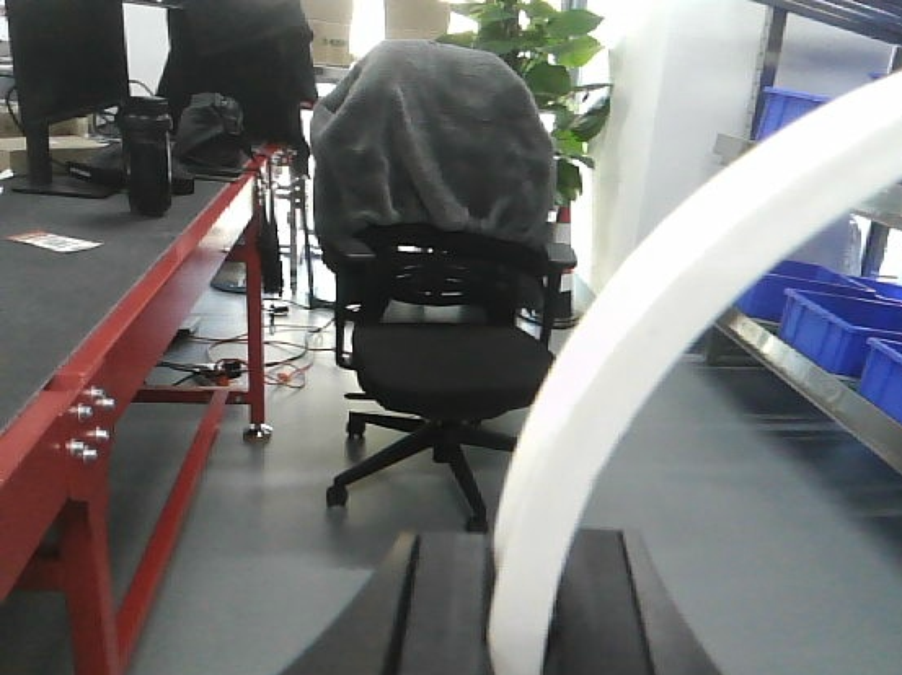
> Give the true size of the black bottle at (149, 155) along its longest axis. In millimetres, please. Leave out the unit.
209
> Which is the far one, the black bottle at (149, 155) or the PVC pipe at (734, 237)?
black bottle
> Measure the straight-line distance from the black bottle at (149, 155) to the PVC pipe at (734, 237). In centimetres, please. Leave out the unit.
156.9
